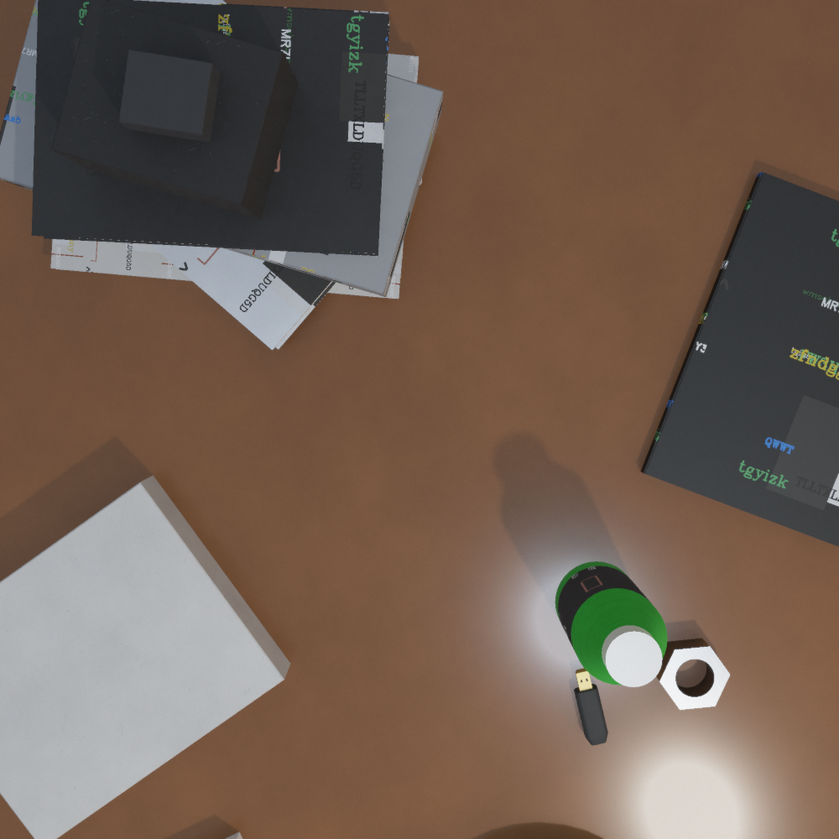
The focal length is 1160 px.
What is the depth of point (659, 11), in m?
0.716
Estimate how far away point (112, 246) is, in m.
0.715
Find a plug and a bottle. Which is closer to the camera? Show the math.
Plug: pixel (590, 709), depth ≈ 73.7 cm
Bottle: pixel (611, 624), depth ≈ 63.1 cm
Comparison: 63.1 < 73.7
Closer: bottle
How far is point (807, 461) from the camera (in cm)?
72.6
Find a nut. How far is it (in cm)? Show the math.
Position in the image: (704, 688)
Edges: (667, 691), (715, 656)
Span in pixels = √((715 - 667)² + (691 - 656)²) = 59 px
True span ≈ 3.7 cm
Depth = focal length × true span / span in pixels = 1160 × 3.7 / 59 = 72.7 cm
